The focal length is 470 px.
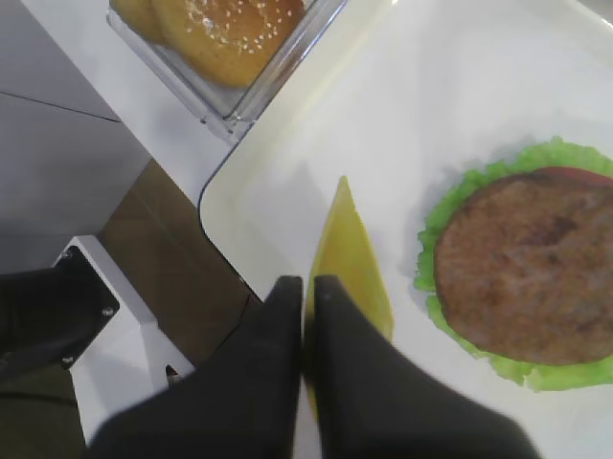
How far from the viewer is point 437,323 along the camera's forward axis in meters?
0.248

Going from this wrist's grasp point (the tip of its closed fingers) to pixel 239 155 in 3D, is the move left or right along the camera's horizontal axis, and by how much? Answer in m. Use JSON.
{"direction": "left", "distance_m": 0.045}

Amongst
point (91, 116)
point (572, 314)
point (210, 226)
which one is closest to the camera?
point (572, 314)

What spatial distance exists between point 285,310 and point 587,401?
221 mm

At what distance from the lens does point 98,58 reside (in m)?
0.389

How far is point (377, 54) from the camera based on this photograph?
0.952 feet

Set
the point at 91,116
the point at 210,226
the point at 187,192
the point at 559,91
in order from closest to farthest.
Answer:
the point at 559,91, the point at 210,226, the point at 187,192, the point at 91,116

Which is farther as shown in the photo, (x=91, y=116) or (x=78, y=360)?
(x=91, y=116)

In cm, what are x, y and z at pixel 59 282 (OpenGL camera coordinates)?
(-22.1, -6.0, -41.8)

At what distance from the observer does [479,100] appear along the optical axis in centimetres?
26.6

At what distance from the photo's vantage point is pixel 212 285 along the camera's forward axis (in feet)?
4.522

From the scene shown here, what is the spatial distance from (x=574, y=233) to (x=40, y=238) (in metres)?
1.448

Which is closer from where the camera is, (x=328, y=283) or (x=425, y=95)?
(x=328, y=283)

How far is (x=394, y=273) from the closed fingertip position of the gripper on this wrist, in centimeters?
17.0

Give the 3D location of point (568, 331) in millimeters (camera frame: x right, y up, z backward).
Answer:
(115, -52, -209)

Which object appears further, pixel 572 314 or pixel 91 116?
pixel 91 116

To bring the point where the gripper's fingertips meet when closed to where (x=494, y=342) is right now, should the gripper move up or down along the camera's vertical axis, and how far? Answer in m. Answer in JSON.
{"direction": "down", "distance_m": 0.035}

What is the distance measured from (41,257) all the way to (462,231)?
1.489m

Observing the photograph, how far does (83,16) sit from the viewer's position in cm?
39.6

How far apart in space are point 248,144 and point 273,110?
0.091ft

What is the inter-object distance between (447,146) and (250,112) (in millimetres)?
119

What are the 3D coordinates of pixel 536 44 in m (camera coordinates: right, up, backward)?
(0.123, 0.092, -0.255)

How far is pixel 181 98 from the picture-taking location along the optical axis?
29.6 centimetres

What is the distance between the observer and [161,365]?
1.534ft

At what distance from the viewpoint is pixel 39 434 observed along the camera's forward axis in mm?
1640

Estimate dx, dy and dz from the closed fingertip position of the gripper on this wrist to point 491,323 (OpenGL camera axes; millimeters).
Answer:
(87, -26, -100)
